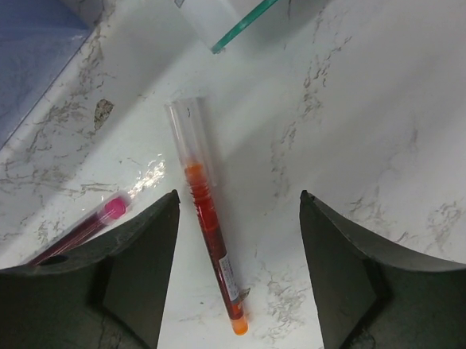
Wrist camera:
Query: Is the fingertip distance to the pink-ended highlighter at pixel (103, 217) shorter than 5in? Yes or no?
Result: Yes.
